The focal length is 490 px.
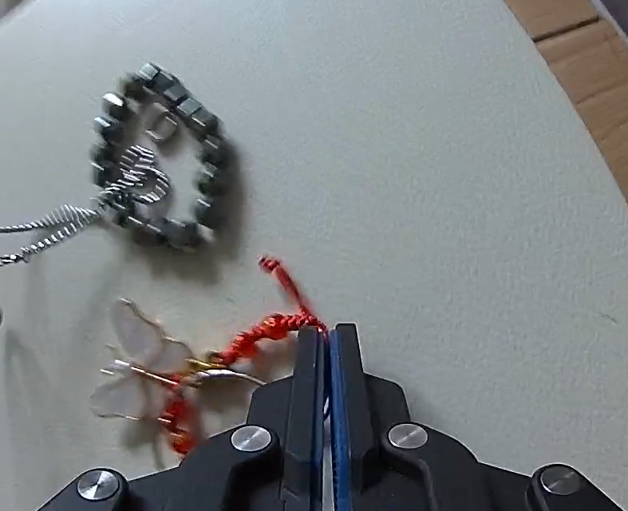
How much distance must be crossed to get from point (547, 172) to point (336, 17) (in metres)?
0.090

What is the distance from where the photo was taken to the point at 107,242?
0.171 meters

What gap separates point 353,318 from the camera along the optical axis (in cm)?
13.8

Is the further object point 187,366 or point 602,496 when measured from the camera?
point 187,366

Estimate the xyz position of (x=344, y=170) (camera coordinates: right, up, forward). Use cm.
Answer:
(0.9, 2.6, 14.7)

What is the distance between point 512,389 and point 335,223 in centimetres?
6.9

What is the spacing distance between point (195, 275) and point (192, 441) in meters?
0.054

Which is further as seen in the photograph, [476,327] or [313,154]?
[313,154]

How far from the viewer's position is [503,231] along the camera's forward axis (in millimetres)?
128

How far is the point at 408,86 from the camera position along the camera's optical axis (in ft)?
0.475

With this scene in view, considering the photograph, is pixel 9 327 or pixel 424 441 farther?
pixel 9 327

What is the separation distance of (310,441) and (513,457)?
0.215 feet

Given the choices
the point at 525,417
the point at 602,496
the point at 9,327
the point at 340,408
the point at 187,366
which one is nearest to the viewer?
the point at 602,496

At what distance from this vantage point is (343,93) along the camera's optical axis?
0.497 ft

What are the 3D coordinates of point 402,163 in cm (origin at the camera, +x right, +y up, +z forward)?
(2.6, 2.7, 14.1)

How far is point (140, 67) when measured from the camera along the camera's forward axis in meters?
0.183

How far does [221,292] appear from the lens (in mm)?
153

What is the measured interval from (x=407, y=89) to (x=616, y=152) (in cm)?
52.6

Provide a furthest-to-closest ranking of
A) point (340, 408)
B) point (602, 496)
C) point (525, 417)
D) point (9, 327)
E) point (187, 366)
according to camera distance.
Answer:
point (9, 327) → point (187, 366) → point (525, 417) → point (340, 408) → point (602, 496)

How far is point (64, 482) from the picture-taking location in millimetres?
157

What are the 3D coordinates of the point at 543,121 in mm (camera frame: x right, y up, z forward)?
(67, 38, 128)

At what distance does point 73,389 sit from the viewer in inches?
6.43
